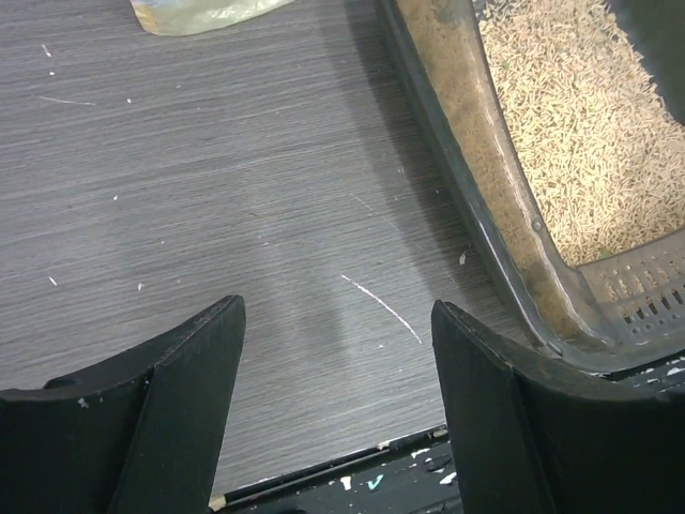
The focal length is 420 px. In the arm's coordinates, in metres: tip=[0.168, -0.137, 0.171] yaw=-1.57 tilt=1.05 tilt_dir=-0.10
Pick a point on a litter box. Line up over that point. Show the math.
Litter box: at (607, 313)
Where the gripper would land: (300, 316)
Gap right in the image ≈ 0.177 m
Gap up in the image ≈ 0.002 m
Image right, in the arm's axes = (cos(yaw), sin(yaw)) = (cos(-1.57), sin(-1.57)) = (0.001, -1.000)
Image up, in the arm's axes = (-sin(yaw), cos(yaw)) = (1.000, 0.001)
Move = gap right * image right + gap up * image up = 0.177 * (0.001, -1.000) + 0.002 * (1.000, 0.001) = (0.002, -0.177) m
Target = tip + move = (0.168, -0.137) + (0.002, -0.177) = (0.170, -0.314) m
Distance to move = sqrt(0.002^2 + (-0.177)^2) = 0.177 m
Already lined up (within 0.02 m)? 0.177 >= 0.02, so no
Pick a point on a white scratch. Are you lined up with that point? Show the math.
White scratch: at (350, 281)
Where the gripper would land: (300, 316)
Gap right in the image ≈ 0.036 m
Gap up in the image ≈ 0.026 m
Image right, in the arm's axes = (cos(yaw), sin(yaw)) = (cos(-1.57), sin(-1.57)) = (0.001, -1.000)
Image up, in the arm's axes = (-sin(yaw), cos(yaw)) = (1.000, 0.001)
Move = gap right * image right + gap up * image up = 0.036 * (0.001, -1.000) + 0.026 * (1.000, 0.001) = (0.026, -0.036) m
Target = tip + move = (0.168, -0.137) + (0.026, -0.036) = (0.194, -0.173) m
Distance to move = sqrt(0.026^2 + (-0.036)^2) = 0.044 m
Lined up (within 0.02 m)? 0.044 >= 0.02, so no
